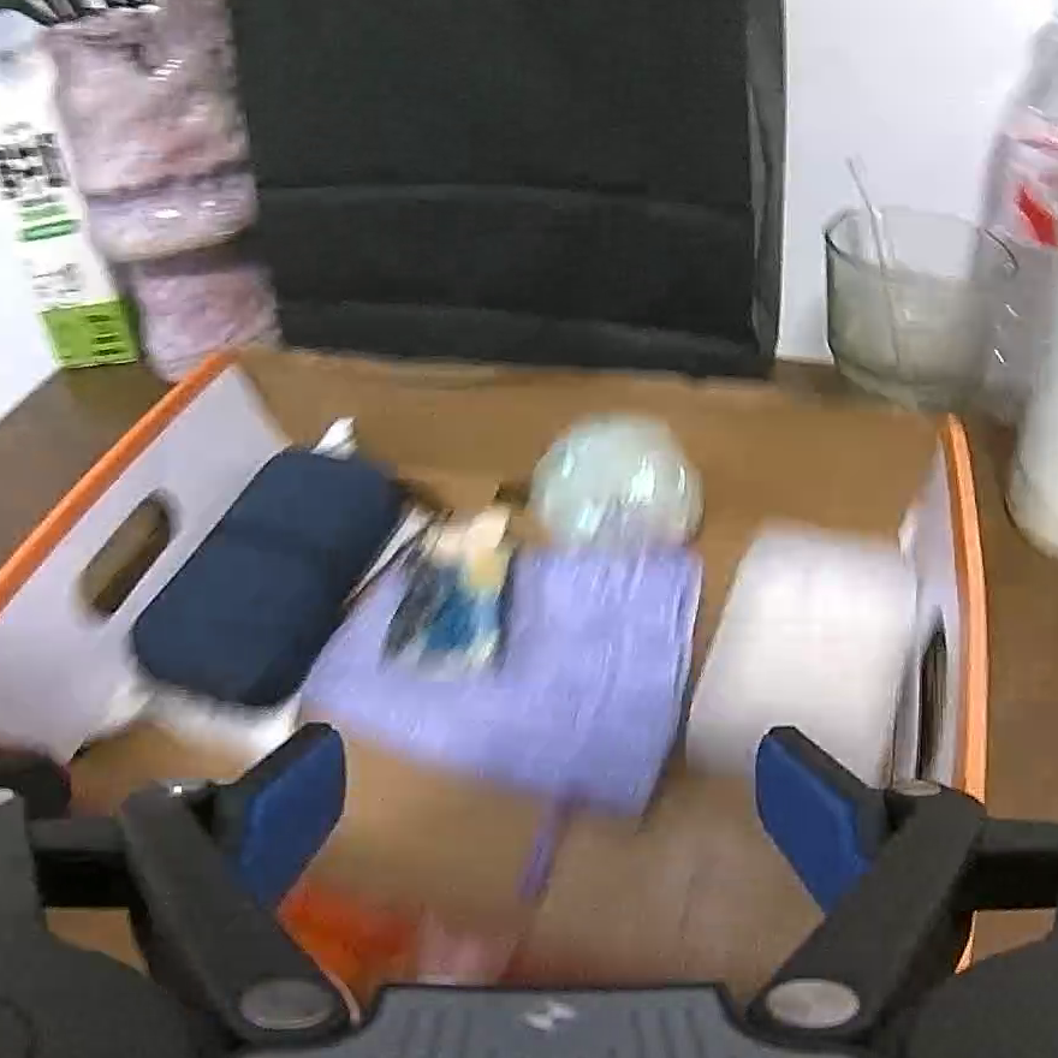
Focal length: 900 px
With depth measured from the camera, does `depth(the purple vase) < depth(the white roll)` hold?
no
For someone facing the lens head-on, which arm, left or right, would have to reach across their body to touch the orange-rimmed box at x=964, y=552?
right
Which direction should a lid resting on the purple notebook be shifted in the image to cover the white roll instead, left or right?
right
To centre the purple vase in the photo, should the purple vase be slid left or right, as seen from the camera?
right
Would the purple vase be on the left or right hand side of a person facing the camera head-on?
right
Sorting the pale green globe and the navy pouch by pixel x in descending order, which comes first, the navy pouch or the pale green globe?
the pale green globe
